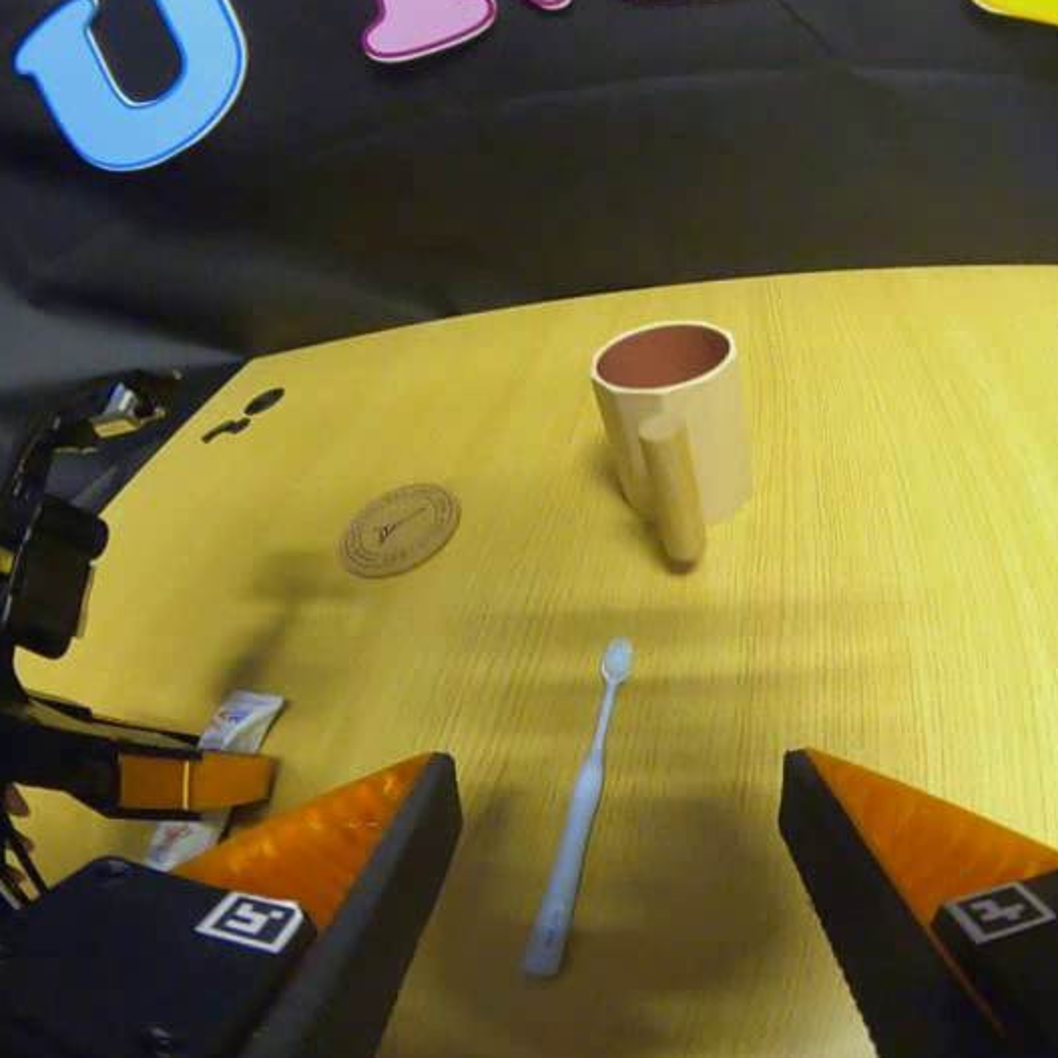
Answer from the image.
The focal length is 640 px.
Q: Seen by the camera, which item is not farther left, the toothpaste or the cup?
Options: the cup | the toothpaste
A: the cup
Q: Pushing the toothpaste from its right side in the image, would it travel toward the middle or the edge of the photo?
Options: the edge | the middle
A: the edge
